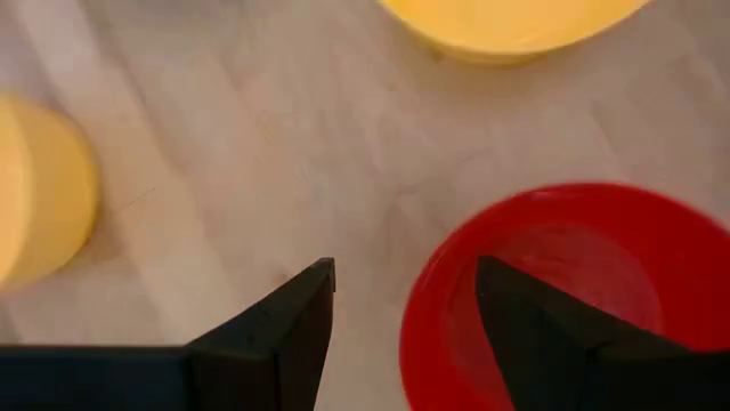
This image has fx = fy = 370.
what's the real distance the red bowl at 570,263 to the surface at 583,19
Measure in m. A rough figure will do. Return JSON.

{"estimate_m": 0.10}

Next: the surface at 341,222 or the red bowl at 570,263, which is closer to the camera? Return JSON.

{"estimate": "red bowl at 570,263"}

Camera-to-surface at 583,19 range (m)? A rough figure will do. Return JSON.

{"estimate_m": 0.15}

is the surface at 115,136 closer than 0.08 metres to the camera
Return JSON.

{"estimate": false}

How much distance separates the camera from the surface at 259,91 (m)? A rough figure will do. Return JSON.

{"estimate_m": 0.18}

